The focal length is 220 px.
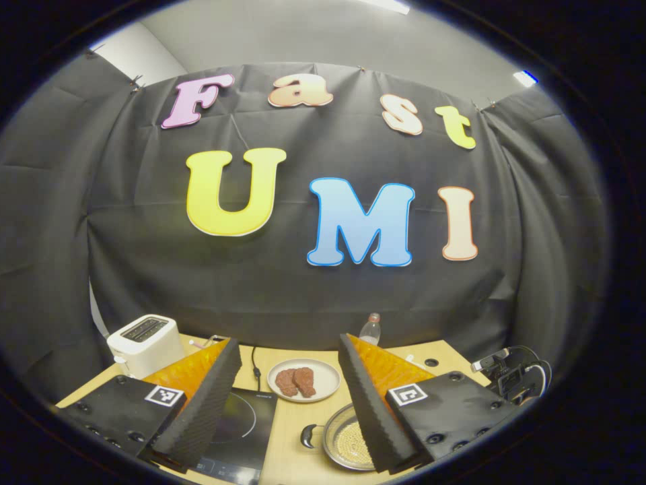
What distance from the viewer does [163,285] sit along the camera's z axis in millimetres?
610

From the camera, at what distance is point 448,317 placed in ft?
2.37

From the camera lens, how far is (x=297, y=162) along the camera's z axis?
25.69 inches

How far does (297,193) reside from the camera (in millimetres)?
658

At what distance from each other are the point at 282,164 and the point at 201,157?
0.28 metres

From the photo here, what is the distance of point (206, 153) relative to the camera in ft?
1.96

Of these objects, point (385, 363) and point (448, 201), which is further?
point (448, 201)

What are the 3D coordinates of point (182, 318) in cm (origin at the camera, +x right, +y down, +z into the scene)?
(-52.4, 33.6, 64.0)

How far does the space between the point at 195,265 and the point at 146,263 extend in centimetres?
22.0

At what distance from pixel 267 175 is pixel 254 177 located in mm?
41

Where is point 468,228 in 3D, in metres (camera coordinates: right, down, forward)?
(0.559, -0.061, 0.681)

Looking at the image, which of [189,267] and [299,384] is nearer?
[299,384]

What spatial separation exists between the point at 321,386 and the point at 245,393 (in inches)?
8.60

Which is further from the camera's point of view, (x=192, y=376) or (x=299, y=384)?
(x=299, y=384)

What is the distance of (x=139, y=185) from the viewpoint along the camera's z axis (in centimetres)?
55.7

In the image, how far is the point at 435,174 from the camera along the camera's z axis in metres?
0.69

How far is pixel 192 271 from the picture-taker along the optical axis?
0.62 meters

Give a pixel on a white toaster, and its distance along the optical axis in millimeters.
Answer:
(146,343), 336 millimeters
